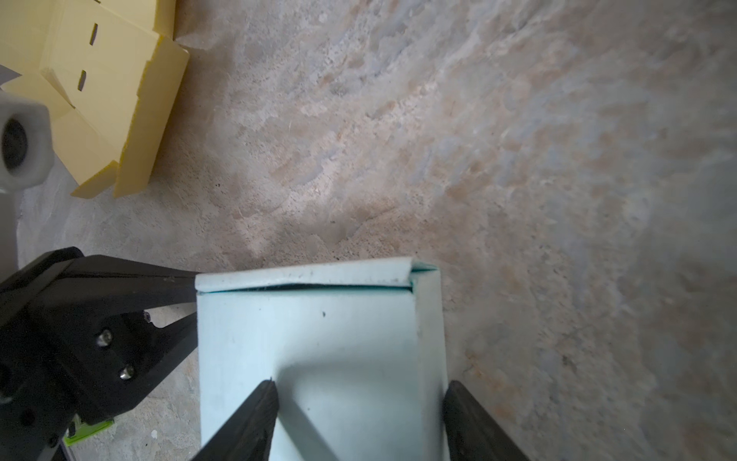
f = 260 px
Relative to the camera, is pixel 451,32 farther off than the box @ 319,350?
yes
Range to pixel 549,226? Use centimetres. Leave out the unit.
9.2
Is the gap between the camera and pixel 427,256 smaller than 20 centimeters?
yes
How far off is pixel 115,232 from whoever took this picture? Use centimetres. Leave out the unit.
24.4
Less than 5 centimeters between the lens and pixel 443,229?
no
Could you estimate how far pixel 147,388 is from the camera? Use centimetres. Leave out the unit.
13.4
